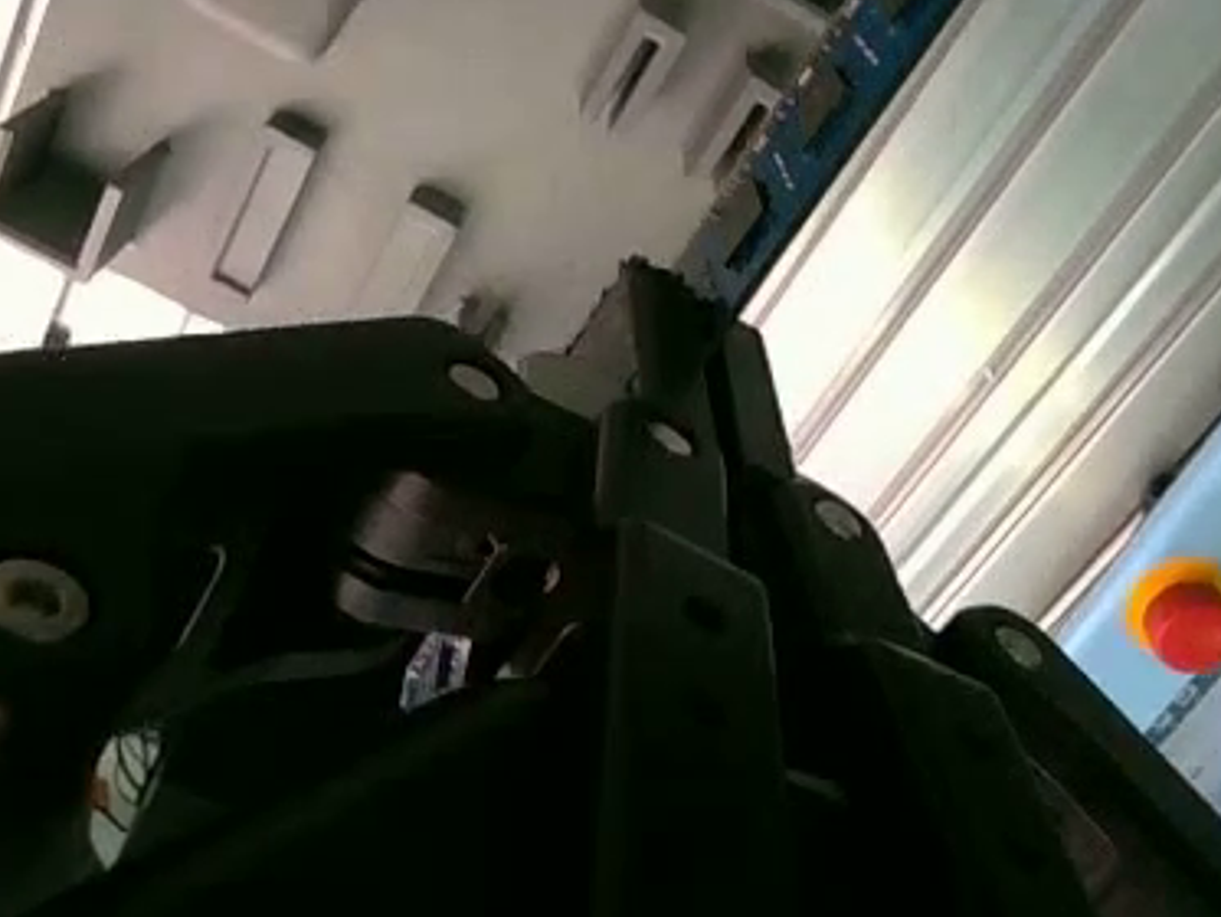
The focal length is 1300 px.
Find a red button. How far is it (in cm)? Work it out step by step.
Location: (1189, 620)
Edges: (1194, 584), (1194, 673)
Span in the image = 673 - 584 = 89 px
Actual span ≈ 2.9 cm
Distance = focal length · actual span / span in the image = 1300 · 2.9 / 89 = 42.4 cm
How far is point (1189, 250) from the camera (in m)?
0.405
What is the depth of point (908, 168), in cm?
39.6
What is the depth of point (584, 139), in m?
0.389
